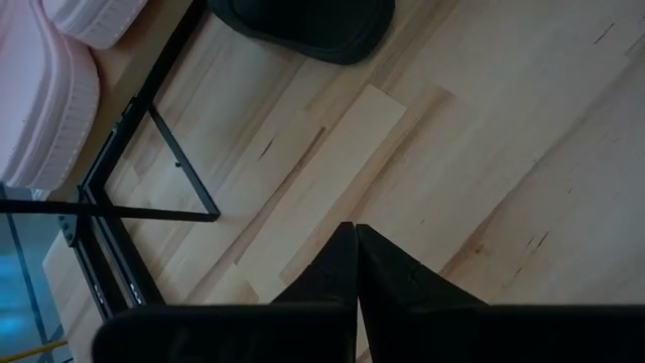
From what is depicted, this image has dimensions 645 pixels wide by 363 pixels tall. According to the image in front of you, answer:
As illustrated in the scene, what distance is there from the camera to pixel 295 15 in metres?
0.290

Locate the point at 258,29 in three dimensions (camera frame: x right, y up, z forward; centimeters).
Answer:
(-6.4, 15.0, 31.4)

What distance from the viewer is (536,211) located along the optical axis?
0.200 meters

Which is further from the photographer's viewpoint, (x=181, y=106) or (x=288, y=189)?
(x=181, y=106)

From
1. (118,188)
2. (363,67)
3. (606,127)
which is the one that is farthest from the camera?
(118,188)

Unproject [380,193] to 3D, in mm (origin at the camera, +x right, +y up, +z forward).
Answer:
(43, -7, 251)

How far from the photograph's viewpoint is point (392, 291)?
0.064 m

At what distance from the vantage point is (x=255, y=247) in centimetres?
30.3

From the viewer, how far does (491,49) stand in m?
0.226

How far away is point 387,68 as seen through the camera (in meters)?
0.263

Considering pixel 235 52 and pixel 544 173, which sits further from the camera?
pixel 235 52

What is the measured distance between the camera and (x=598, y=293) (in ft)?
0.593

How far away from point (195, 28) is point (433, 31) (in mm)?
293

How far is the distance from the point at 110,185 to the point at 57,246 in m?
0.153

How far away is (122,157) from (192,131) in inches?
5.49

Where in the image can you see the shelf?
[108, 151]

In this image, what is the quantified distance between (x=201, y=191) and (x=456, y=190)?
0.836 feet

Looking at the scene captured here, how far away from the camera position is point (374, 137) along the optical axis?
26.0 centimetres
